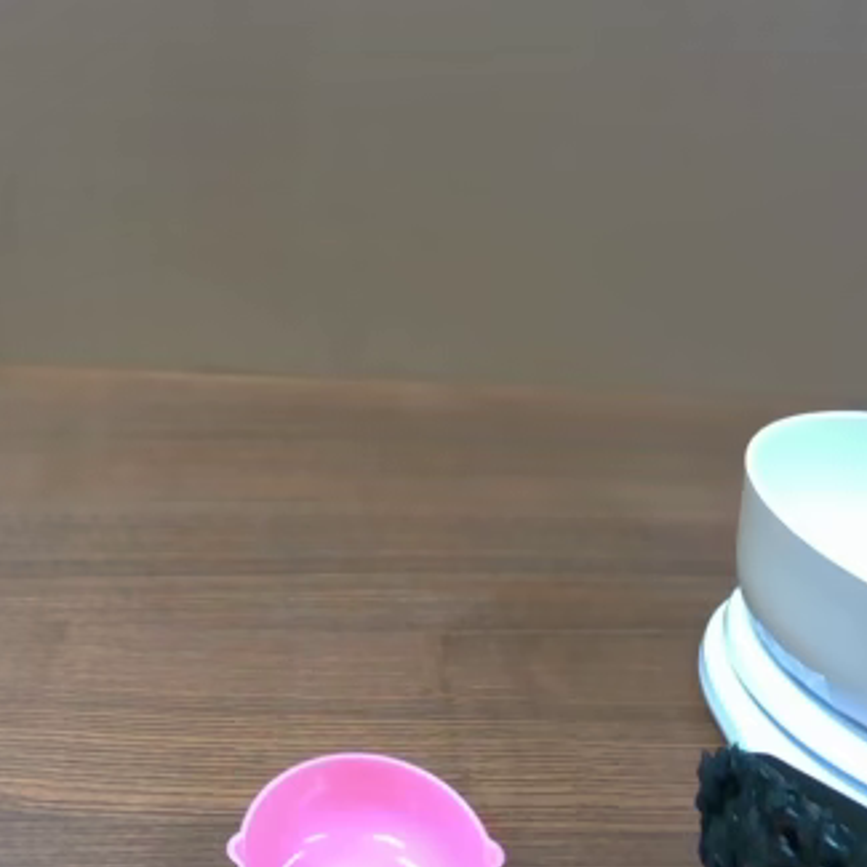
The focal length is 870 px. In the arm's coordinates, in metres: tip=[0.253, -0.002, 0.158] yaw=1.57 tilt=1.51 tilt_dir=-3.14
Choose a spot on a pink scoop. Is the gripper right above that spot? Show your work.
Pink scoop: at (364, 852)
Spot straight below the gripper: below the image
Gap right in the image ~ 0.022 m
Gap up in the image ~ 0.117 m
Image right, in the arm's axes = (cos(yaw), sin(yaw)) = (cos(1.57), sin(1.57)) = (0.001, 1.000)
Image up, in the arm's axes = (-sin(yaw), cos(yaw)) = (-1.000, 0.001)
Move = gap right * image right + gap up * image up = 0.022 * (0.001, 1.000) + 0.117 * (-1.000, 0.001) = (-0.117, 0.022) m
Target = tip + move = (0.253, -0.002) + (-0.117, 0.022) = (0.136, 0.020) m
Length of the move = sqrt((-0.117)**2 + 0.022**2) = 0.119 m
Lined up (within 0.02 m)? 0.119 >= 0.02, so no
